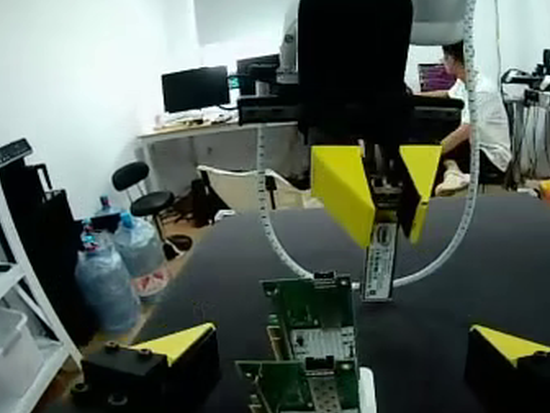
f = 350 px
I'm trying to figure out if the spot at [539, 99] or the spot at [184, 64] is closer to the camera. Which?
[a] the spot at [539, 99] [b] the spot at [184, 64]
[a] the spot at [539, 99]
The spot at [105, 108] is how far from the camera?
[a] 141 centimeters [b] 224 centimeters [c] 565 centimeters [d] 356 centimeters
[b] 224 centimeters
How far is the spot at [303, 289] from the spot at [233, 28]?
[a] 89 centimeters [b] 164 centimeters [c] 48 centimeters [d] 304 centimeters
[d] 304 centimeters
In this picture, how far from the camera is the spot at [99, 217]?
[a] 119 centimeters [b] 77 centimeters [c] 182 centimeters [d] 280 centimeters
[c] 182 centimeters
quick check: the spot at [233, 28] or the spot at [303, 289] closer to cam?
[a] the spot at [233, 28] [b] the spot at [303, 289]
[b] the spot at [303, 289]
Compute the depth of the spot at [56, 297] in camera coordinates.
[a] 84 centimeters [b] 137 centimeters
[b] 137 centimeters
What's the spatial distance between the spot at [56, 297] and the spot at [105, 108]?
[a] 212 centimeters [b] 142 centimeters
[b] 142 centimeters
